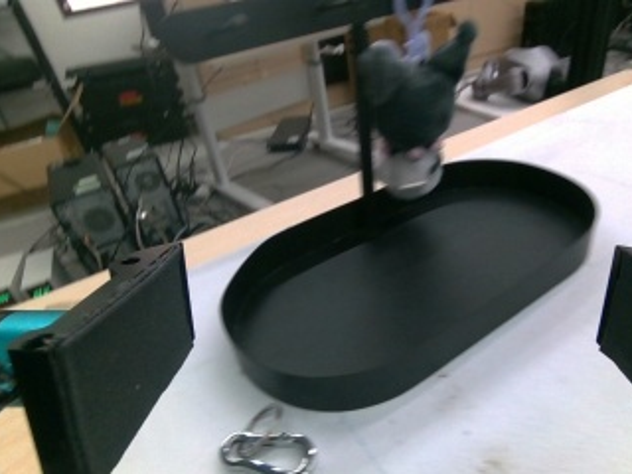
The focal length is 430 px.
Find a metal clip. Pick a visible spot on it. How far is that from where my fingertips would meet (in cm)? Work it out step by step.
Where the fingertips would meet: pixel (388, 265), depth ≈ 11.4 cm
Metal clip: pixel (239, 439), depth ≈ 22.3 cm
Ahead = object depth - fingertip depth = 22.3 - 11.4 = 10.9 cm
Right of the fingertips ≈ -6.8 cm
Down from the fingertips ≈ 9.8 cm
Straight-line distance = sqrt(ahead^2 + right^2 + down^2) = sqrt(10.9^2 + (-6.8)^2 + 9.8^2) = 16.2 cm
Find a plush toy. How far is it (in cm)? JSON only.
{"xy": [407, 85], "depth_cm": 28.6}
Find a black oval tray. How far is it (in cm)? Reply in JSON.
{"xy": [370, 291], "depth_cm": 31.3}
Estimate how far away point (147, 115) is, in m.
2.543
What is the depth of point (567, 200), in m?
0.362
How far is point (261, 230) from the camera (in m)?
0.438
